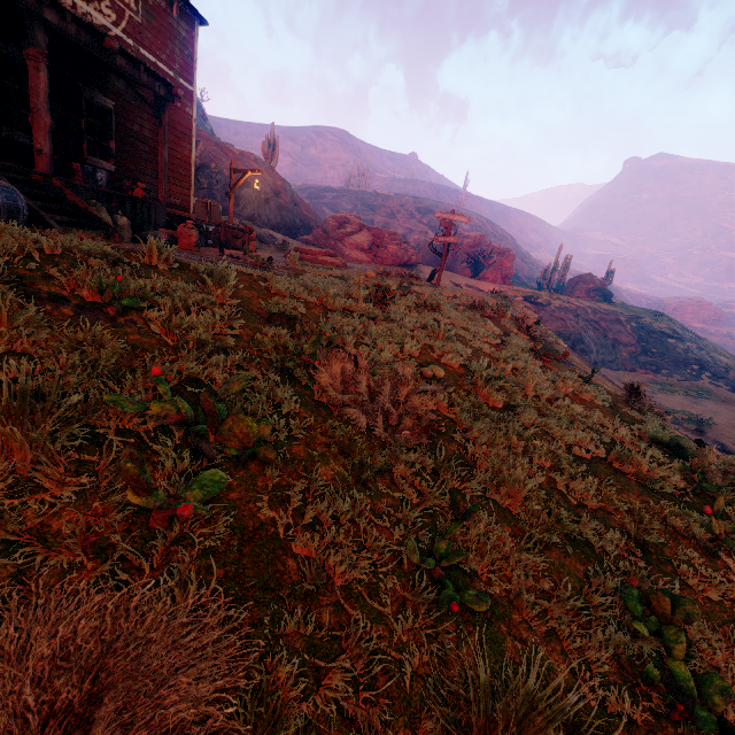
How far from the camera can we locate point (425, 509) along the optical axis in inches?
107

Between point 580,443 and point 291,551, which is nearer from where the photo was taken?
point 291,551

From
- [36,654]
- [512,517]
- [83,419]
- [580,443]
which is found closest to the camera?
[36,654]

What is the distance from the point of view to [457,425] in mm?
4125

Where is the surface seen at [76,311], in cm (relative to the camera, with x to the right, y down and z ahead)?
(-233, -45, 295)

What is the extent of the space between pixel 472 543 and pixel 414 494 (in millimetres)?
502

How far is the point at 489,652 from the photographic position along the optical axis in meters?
1.90

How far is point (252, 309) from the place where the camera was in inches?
188

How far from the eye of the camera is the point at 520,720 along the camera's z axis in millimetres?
1531

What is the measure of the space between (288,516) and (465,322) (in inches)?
290

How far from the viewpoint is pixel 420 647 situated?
1788mm

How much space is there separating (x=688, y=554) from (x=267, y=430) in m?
3.81

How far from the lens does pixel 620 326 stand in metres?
35.9

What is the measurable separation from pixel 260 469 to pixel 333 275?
9.22m

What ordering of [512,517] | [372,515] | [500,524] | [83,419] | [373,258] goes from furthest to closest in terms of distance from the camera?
[373,258] > [512,517] > [500,524] > [372,515] > [83,419]

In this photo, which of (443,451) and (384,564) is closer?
(384,564)

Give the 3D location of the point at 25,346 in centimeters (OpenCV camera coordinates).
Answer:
(-211, -13, 227)

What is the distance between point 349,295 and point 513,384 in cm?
375

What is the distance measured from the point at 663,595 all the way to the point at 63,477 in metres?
3.28

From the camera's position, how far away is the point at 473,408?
462 centimetres

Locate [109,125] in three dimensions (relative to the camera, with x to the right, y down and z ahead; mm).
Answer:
(-6955, -6522, 9914)

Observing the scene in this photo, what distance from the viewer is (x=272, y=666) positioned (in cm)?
152

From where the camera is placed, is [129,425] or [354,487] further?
[354,487]
